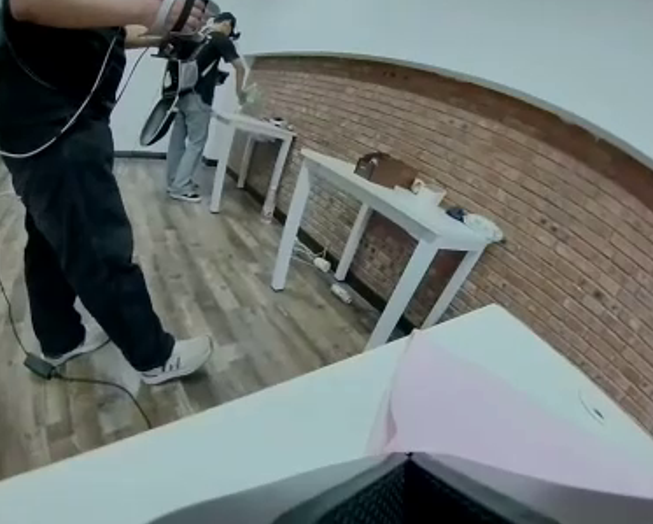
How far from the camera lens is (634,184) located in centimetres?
63.3

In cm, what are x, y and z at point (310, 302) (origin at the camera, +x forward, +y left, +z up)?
(154.9, 9.5, -22.8)

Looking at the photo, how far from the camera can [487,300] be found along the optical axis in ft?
3.716

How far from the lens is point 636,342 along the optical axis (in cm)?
58.3

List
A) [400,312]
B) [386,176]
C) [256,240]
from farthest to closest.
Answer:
[256,240]
[386,176]
[400,312]

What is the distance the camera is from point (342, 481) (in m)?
0.069

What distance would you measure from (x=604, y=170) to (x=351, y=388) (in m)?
1.357

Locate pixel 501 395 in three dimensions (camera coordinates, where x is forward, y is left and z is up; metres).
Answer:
(0.162, -0.138, -0.105)

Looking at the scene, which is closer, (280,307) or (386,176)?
(386,176)

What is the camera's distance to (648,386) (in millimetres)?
501

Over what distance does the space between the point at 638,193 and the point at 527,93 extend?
64.0 cm

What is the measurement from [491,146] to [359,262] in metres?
1.040

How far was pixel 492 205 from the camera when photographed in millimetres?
1124

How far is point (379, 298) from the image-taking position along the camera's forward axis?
1.658 metres

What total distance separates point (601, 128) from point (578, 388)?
3.720 ft

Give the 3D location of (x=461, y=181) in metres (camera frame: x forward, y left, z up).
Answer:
(1.249, -0.659, 0.442)

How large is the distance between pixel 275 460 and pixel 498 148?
57.39 inches

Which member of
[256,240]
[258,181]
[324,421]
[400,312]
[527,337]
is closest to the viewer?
[324,421]

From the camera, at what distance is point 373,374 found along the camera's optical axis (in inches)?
6.07

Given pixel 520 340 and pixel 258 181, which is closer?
pixel 520 340

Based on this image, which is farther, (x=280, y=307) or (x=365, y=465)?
(x=280, y=307)

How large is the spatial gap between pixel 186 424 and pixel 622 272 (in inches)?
54.04

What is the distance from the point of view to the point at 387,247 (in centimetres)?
160.4
